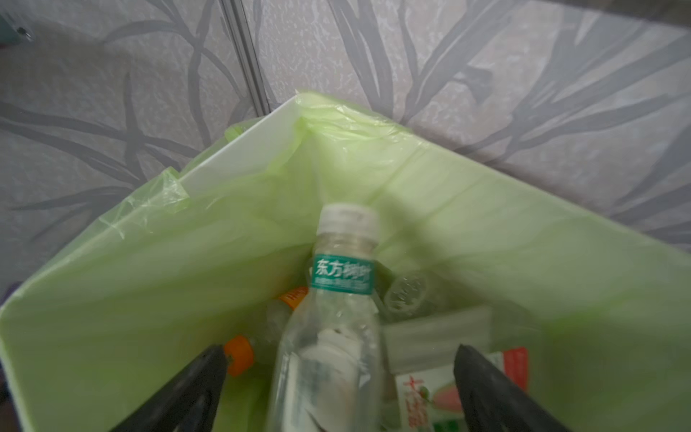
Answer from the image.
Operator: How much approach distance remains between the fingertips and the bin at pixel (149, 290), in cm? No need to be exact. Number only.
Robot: 6
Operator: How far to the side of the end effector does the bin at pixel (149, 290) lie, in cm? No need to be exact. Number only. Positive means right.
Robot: -12
